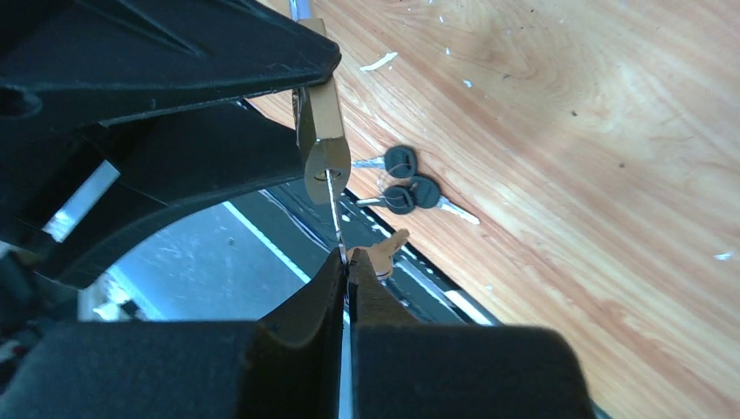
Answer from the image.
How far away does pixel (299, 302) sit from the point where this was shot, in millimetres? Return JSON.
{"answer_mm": 89}
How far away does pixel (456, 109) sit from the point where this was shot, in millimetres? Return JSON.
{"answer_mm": 272}
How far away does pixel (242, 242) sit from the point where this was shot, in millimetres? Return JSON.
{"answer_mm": 455}
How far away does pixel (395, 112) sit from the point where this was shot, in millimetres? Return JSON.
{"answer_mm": 297}
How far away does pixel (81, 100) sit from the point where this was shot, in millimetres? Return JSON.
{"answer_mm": 93}
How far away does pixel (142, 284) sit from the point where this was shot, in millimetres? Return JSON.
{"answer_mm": 641}
